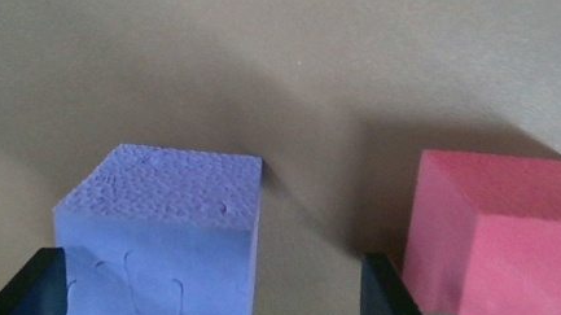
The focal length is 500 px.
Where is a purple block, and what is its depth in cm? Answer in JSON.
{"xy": [157, 230], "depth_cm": 14.7}
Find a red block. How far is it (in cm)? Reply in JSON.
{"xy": [525, 246], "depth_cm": 14.1}
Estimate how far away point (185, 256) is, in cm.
14.8
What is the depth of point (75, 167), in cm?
21.1
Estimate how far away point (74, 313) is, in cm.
15.3
